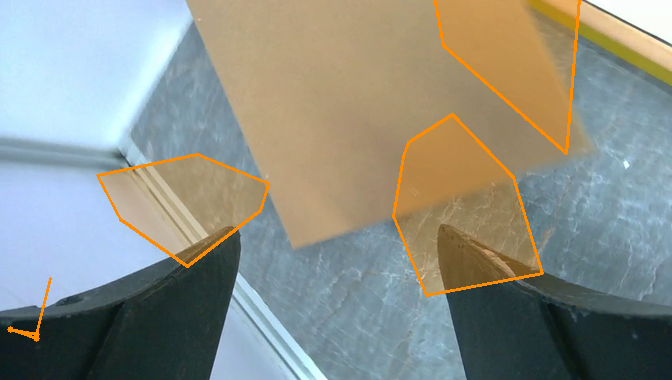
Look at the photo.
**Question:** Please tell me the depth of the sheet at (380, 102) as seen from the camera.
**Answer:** around 0.241 metres

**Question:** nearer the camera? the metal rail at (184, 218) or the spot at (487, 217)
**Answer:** the spot at (487, 217)

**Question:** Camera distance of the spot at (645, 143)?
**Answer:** around 0.287 metres

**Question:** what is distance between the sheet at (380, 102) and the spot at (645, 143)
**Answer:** around 0.236 metres

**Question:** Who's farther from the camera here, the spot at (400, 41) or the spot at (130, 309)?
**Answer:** the spot at (400, 41)

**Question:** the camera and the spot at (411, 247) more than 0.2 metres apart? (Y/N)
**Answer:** Y

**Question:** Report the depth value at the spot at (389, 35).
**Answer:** around 0.226 metres

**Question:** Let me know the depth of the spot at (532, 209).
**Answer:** around 0.320 metres

